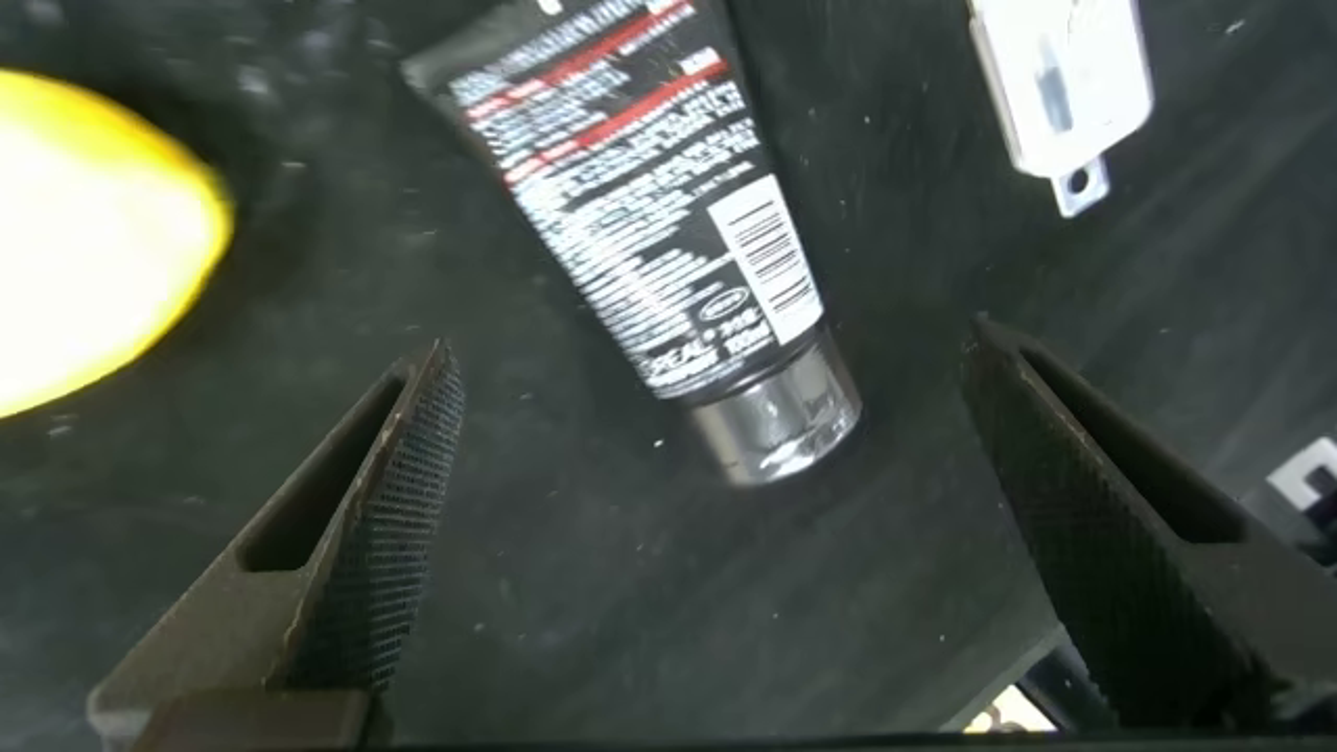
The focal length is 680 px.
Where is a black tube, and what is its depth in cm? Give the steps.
Location: (646, 230)
Edges: (578, 289), (762, 144)
Size in the image = √((762 - 578)² + (289 - 144)²) = 234 px
Physical size ≈ 5.5 cm
Depth = focal length · physical size / size in the image = 680 · 5.5 / 234 = 16.0 cm
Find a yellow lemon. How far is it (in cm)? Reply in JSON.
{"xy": [95, 264], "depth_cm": 12.0}
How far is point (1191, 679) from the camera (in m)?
0.069
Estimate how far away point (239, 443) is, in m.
0.186
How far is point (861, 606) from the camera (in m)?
0.262
